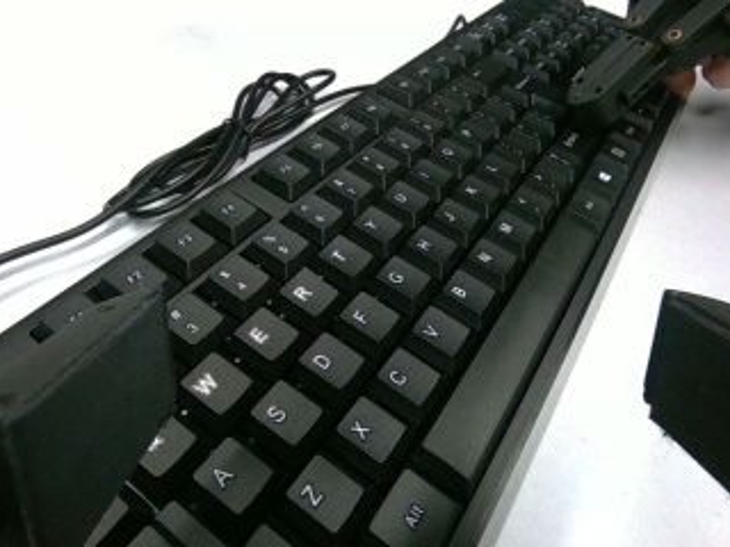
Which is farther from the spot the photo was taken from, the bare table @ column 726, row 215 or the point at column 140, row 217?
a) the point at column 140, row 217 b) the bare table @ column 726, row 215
b
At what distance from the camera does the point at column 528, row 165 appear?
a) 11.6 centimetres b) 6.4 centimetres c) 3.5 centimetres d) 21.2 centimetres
d
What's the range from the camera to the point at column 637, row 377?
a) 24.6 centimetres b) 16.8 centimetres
b
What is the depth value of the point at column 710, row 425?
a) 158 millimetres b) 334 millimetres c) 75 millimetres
c
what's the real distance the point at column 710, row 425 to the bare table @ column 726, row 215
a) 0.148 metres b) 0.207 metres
b
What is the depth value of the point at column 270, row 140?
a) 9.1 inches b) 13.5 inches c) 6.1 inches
a
